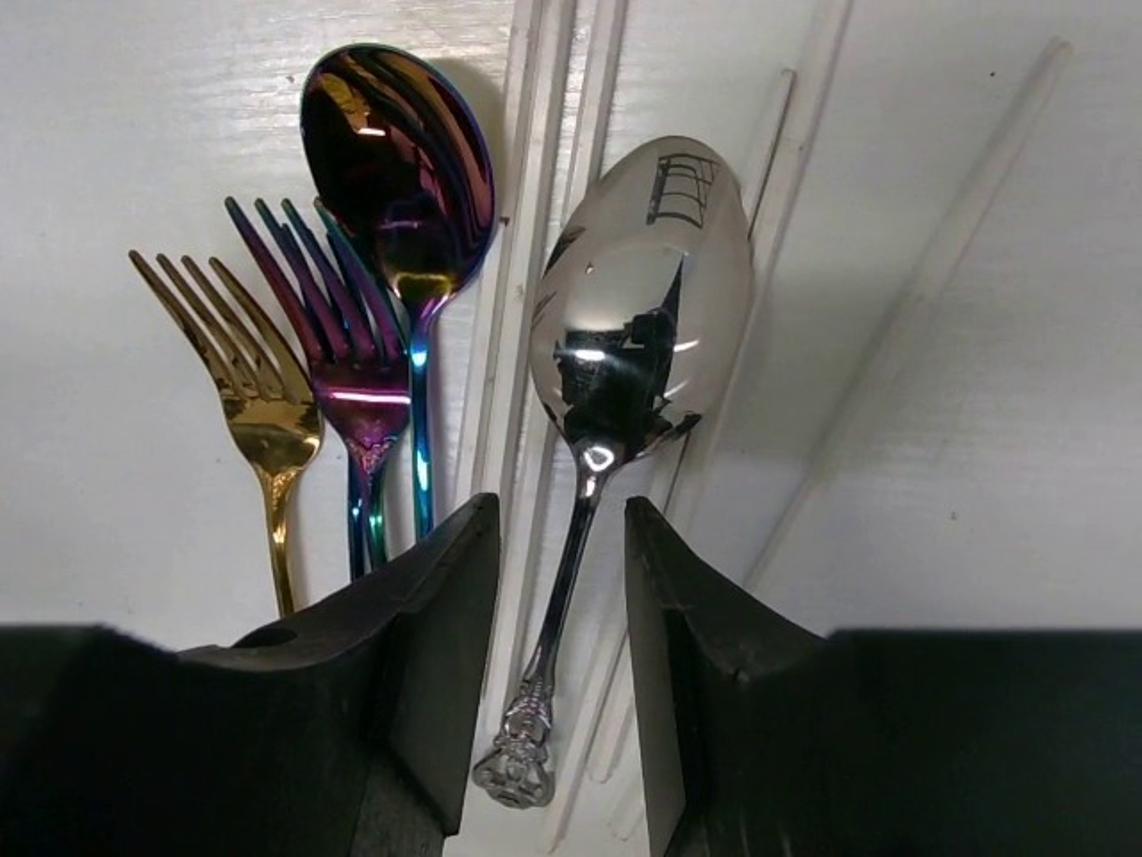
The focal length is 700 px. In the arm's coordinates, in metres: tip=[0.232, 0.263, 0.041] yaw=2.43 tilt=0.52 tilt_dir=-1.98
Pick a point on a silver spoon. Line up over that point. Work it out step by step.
Silver spoon: at (645, 290)
Where the gripper would land: (568, 493)
Error right in the image ≈ 0.015 m
Error up in the image ≈ 0.045 m
Image right, in the arm's axes = (cos(yaw), sin(yaw)) = (cos(2.43), sin(2.43)) = (-0.757, 0.653)
Image up, in the arm's axes = (-sin(yaw), cos(yaw)) = (-0.653, -0.757)
Move = error right * image right + error up * image up = 0.015 * (-0.757, 0.653) + 0.045 * (-0.653, -0.757) = (-0.041, -0.024) m
Goal = tip + move = (0.232, 0.263) + (-0.041, -0.024) = (0.191, 0.239) m
Length of the move = sqrt((-0.041)^2 + (-0.024)^2) = 0.048 m
Lined up to begin with (within 0.02 m)? 0.048 >= 0.02, so no
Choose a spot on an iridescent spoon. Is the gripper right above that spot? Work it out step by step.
Iridescent spoon: at (398, 156)
Where the gripper would land: (568, 493)
Error right in the image ≈ -0.032 m
Error up in the image ≈ 0.071 m
Image right, in the arm's axes = (cos(yaw), sin(yaw)) = (cos(2.43), sin(2.43)) = (-0.757, 0.653)
Image up, in the arm's axes = (-sin(yaw), cos(yaw)) = (-0.653, -0.757)
Move = error right * image right + error up * image up = -0.032 * (-0.757, 0.653) + 0.071 * (-0.653, -0.757) = (-0.022, -0.075) m
Goal = tip + move = (0.232, 0.263) + (-0.022, -0.075) = (0.210, 0.188) m
Length of the move = sqrt((-0.022)^2 + (-0.075)^2) = 0.078 m
Lined up (within 0.02 m)? 0.078 >= 0.02, so no
